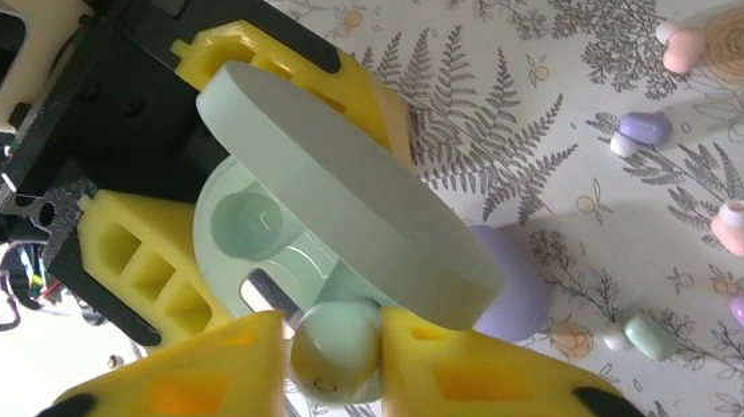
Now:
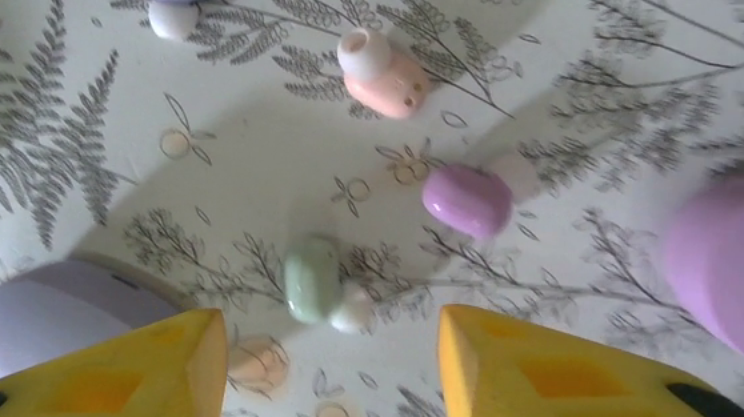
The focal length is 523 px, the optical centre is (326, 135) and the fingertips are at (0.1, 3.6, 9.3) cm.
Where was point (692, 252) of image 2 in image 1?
out of view
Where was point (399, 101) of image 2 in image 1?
out of view
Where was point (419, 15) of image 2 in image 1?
out of view
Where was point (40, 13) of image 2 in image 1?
[543, 108]
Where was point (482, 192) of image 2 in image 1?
out of view
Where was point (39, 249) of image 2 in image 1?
[478, 218]
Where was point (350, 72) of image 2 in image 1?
[725, 219]
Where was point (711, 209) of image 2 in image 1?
out of view
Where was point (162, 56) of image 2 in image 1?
[601, 159]
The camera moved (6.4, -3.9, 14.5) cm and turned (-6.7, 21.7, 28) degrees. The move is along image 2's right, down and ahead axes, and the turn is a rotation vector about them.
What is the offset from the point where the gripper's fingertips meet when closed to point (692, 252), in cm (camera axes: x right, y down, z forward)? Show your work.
Same point in image 1: out of view, so can't triangulate
Estimated depth ≈ 11.1 cm
Right of the camera = (x - centre x) × depth / focal length = (692 - 326) × 11.1 / 523 = 7.8 cm
Down from the camera = (y - centre y) × depth / focal length = (252 - 135) × 11.1 / 523 = 2.5 cm
From the fingertips = (right, down, depth) - fingertips = (7.8, 2.5, 11.1) - (0.1, 3.6, 9.3) = (7.7, -1.1, 1.8) cm
Between the fingers? no
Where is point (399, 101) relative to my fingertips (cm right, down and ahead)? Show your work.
Same point in image 1: out of view, so can't triangulate
Estimated depth ≈ 12.3 cm
Right of the camera = (x - centre x) × depth / focal length = (399 - 326) × 12.3 / 523 = 1.7 cm
Down from the camera = (y - centre y) × depth / focal length = (101 - 135) × 12.3 / 523 = -0.8 cm
From the fingertips = (right, down, depth) - fingertips = (1.7, -0.8, 12.3) - (0.1, 3.6, 9.3) = (1.6, -4.4, 3.0) cm
Between the fingers? no
